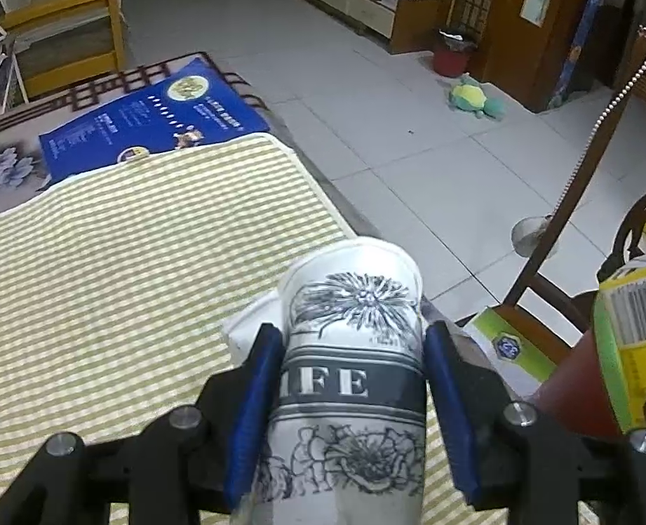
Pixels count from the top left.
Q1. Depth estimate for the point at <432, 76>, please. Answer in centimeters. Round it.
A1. 222 centimeters

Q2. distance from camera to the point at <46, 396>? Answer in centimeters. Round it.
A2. 27 centimeters

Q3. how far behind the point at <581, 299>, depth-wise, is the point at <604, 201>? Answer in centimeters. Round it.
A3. 100 centimeters

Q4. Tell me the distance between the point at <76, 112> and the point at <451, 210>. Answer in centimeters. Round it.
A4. 133 centimeters

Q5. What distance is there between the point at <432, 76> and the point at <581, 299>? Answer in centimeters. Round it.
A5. 192 centimeters

